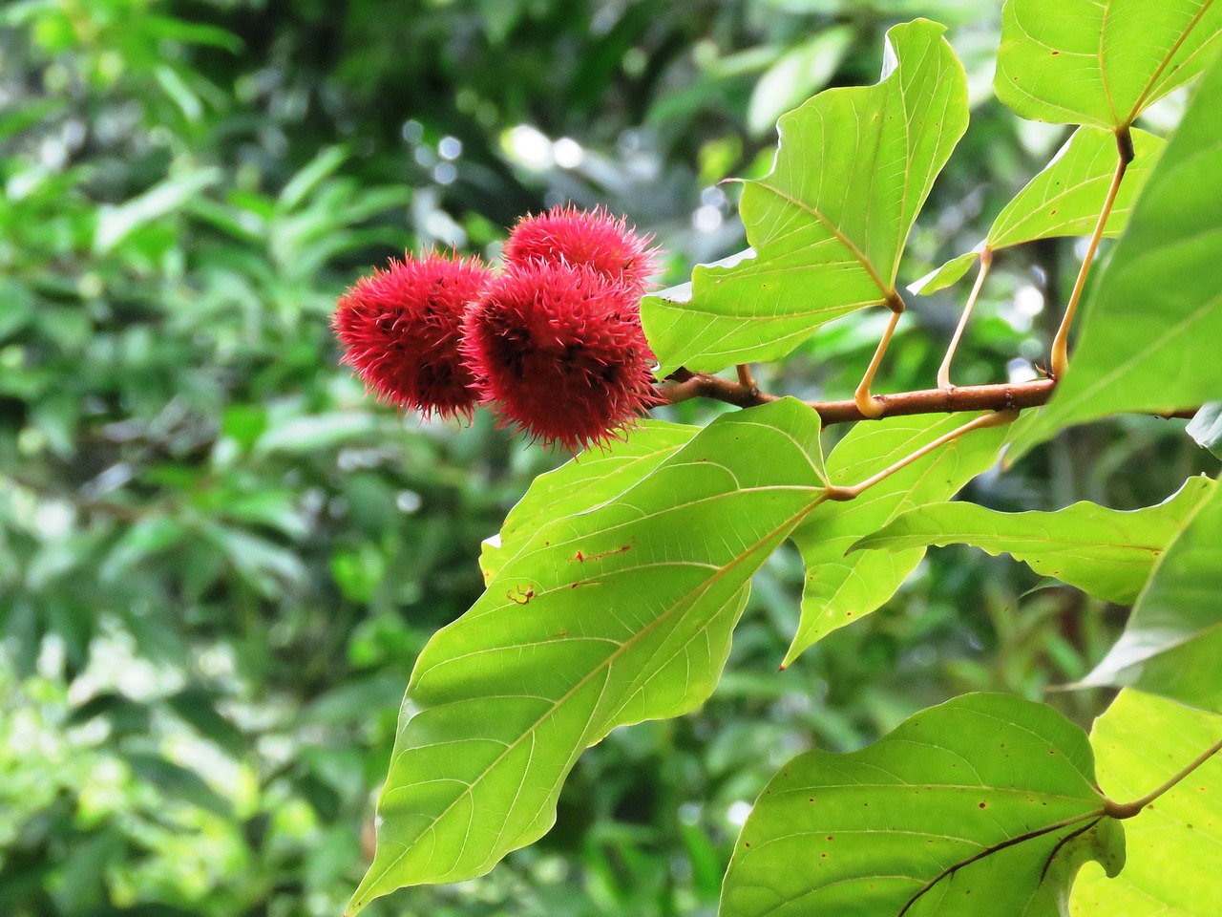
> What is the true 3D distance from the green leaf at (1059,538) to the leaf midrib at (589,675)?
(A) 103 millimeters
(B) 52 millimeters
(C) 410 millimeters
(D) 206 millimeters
A
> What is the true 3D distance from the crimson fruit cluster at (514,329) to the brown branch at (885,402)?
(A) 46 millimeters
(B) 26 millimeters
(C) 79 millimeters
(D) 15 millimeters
C
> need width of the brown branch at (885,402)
6 millimeters.
